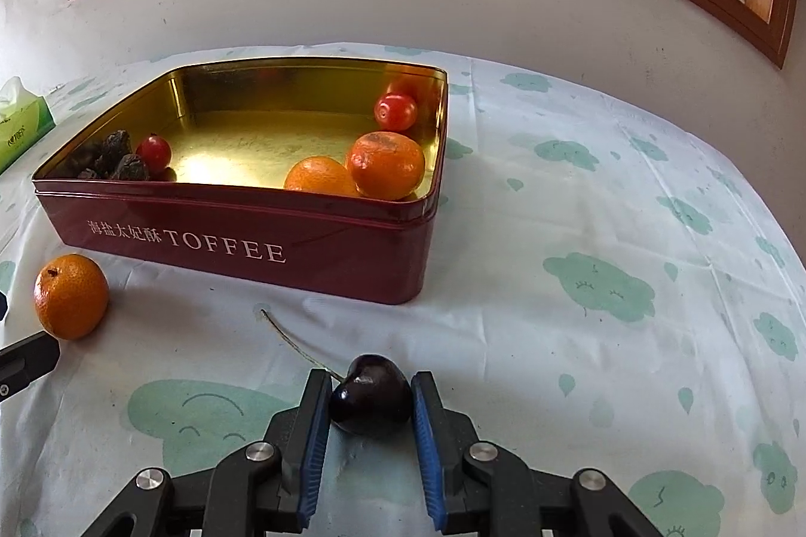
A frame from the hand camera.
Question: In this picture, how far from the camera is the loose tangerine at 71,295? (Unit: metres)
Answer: 0.126 metres

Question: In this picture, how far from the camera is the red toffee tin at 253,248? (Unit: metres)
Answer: 0.144 metres

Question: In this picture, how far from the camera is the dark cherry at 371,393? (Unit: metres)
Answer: 0.108 metres

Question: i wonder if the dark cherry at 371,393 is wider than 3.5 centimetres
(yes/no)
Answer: No

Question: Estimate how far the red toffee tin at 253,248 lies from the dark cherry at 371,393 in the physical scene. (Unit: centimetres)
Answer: 7.7 centimetres

